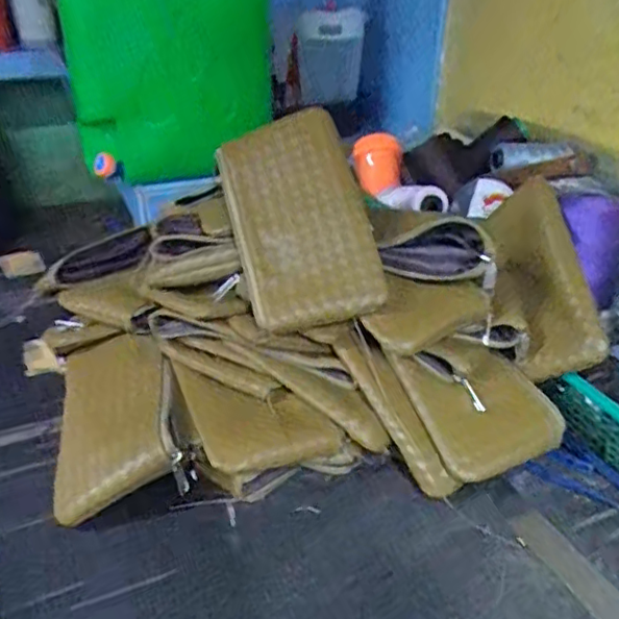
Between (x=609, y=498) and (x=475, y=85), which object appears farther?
(x=475, y=85)

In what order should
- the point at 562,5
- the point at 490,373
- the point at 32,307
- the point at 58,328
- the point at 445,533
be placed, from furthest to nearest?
the point at 562,5
the point at 32,307
the point at 58,328
the point at 490,373
the point at 445,533

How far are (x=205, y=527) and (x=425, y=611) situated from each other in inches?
7.06

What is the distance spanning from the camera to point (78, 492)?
0.484m

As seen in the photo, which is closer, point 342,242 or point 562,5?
point 342,242

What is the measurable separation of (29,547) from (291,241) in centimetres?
32.1

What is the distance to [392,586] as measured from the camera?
462mm

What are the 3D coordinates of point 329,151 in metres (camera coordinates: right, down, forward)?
(0.018, -0.143, 0.569)

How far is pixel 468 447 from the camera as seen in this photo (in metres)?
0.514

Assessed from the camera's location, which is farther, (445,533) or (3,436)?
(3,436)

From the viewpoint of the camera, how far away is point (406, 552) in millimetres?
486

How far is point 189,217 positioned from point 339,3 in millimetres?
764

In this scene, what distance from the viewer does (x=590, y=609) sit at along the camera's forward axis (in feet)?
1.487

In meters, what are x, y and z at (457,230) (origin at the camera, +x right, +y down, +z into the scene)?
(0.134, -0.071, 0.566)

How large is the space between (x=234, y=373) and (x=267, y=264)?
0.344 ft

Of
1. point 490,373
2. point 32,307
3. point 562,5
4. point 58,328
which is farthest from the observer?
point 562,5

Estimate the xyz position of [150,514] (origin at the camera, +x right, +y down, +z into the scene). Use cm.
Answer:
(-13.0, 16.8, 51.4)

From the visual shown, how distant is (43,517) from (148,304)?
206mm

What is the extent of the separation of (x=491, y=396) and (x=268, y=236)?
9.31 inches

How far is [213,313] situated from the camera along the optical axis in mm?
565

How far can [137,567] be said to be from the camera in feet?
1.552

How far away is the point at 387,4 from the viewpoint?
49.17 inches

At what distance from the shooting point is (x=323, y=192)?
0.560m
